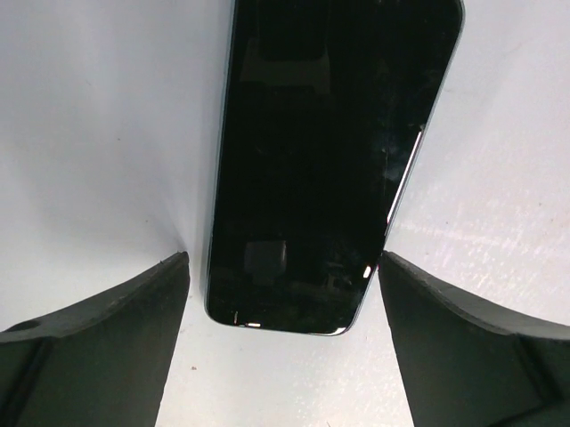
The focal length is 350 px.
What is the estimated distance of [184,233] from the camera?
5.71 inches

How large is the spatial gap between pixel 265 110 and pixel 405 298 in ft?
0.26

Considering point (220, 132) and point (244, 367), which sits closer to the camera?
point (220, 132)

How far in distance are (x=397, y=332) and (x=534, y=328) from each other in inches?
2.42

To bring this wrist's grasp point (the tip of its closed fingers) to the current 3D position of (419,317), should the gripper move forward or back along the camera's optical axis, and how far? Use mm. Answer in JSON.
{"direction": "back", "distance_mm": 45}

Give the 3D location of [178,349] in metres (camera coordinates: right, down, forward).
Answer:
(-0.056, 0.068, 0.176)

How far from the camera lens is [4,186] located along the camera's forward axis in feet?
0.43

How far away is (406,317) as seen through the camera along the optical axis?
4.51 inches

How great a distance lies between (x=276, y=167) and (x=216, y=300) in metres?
0.07

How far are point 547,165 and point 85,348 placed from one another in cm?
16.9

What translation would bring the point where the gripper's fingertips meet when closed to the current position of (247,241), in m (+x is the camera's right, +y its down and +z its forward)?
(-0.015, -0.007, -0.004)

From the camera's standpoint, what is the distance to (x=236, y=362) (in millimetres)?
183

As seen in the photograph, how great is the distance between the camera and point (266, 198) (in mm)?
137

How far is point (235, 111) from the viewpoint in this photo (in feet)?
0.40

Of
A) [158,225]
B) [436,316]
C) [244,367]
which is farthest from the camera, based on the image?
[244,367]

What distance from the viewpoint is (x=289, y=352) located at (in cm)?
18.2

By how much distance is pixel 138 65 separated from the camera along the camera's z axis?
114mm

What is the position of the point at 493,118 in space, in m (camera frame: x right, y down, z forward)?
(0.077, -0.037, 0.129)

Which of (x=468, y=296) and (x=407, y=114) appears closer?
(x=468, y=296)

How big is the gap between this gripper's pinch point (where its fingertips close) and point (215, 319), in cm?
4.7

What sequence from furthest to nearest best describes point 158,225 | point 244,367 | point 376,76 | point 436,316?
point 244,367, point 158,225, point 376,76, point 436,316

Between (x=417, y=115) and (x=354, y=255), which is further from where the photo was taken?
(x=354, y=255)

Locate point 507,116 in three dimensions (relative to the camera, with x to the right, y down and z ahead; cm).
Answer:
(8.2, -3.7, 12.9)

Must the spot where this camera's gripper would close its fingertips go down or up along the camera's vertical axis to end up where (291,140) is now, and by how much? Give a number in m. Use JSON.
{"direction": "up", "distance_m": 0.045}

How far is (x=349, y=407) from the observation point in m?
0.21

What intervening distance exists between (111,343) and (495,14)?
0.15 metres
